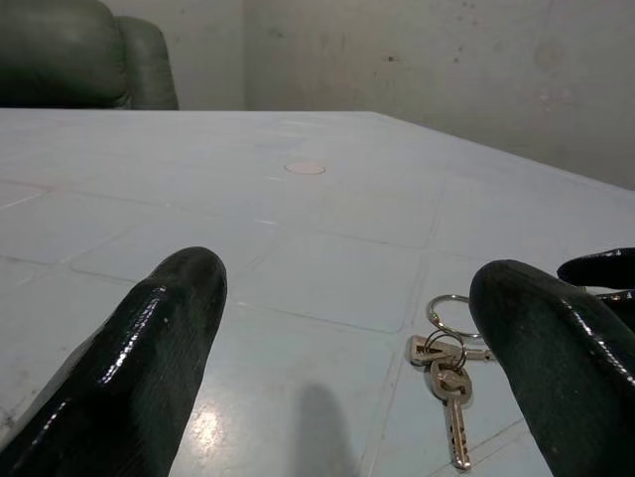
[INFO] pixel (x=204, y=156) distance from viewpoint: 48.1 cm
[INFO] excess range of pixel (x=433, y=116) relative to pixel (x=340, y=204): 53.8 cm
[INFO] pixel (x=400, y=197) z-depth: 41.1 cm
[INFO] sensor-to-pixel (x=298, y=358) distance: 19.2 cm
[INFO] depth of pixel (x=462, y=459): 15.0 cm
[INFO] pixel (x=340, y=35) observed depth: 111.7 cm
